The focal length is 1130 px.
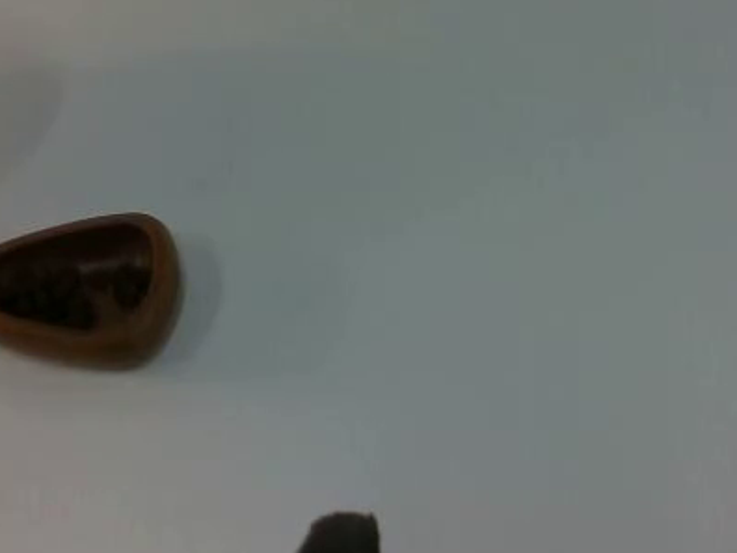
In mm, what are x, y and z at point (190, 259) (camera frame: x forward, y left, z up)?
(520, 80, 8)

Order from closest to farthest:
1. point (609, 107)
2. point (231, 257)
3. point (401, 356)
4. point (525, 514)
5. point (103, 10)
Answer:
point (525, 514), point (401, 356), point (231, 257), point (609, 107), point (103, 10)

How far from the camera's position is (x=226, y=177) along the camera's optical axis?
21.76 inches

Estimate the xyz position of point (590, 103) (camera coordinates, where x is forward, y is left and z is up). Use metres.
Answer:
(0.569, -0.112, 0.088)

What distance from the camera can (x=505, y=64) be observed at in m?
0.594

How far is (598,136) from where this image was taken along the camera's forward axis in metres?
0.553

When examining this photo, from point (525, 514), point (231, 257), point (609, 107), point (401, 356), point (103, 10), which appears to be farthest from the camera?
point (103, 10)

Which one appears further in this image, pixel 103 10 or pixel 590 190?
pixel 103 10

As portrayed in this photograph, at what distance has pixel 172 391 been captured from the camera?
1.550 ft

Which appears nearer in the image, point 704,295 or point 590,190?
point 704,295

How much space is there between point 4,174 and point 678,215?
1.059 feet

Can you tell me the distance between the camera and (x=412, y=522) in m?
0.424

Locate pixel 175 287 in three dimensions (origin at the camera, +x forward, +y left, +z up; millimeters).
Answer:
(486, 81, -5)

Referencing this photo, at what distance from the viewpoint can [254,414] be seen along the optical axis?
46.2cm

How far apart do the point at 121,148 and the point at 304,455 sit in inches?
8.14

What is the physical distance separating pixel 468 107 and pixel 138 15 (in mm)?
199

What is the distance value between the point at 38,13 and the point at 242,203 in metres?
0.199

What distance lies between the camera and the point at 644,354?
1.528ft

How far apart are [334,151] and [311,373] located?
0.438ft

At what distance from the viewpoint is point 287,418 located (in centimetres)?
46.0

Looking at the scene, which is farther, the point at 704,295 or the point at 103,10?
the point at 103,10

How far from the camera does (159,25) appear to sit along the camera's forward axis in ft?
2.083

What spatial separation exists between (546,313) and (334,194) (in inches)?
4.80
